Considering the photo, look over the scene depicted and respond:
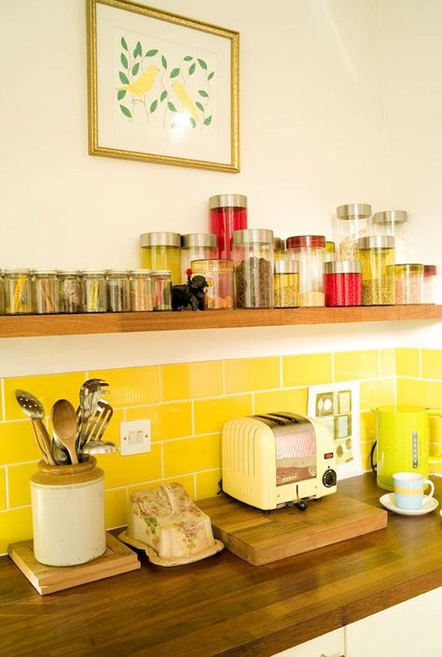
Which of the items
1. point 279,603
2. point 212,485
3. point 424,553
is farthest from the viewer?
point 212,485

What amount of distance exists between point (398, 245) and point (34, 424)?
4.25 ft

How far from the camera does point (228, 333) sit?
1921mm

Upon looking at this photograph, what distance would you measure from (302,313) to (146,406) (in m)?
0.51

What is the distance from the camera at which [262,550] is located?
1.50 m

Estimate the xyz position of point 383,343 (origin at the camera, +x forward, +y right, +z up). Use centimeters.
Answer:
(227, 59, -5)

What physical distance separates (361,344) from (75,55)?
1.29 m

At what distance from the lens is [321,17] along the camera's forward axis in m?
2.10

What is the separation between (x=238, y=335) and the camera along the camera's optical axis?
76.4 inches

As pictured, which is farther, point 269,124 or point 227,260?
point 269,124

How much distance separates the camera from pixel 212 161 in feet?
6.10

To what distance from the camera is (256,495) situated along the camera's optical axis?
5.65 feet

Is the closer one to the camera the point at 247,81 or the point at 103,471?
the point at 103,471

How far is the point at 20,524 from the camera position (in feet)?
5.24

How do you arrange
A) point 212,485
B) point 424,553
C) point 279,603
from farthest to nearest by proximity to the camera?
point 212,485, point 424,553, point 279,603

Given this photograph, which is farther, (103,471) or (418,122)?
(418,122)

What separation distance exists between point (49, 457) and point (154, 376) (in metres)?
0.41

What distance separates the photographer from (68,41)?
1620 millimetres

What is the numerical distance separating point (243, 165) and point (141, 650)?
4.48 ft

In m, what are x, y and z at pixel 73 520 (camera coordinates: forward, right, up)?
(1.42, -0.33, -0.43)

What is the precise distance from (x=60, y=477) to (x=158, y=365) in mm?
468

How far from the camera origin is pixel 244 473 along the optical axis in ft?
5.81

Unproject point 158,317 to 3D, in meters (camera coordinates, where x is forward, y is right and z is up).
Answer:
(1.46, -0.15, 0.03)
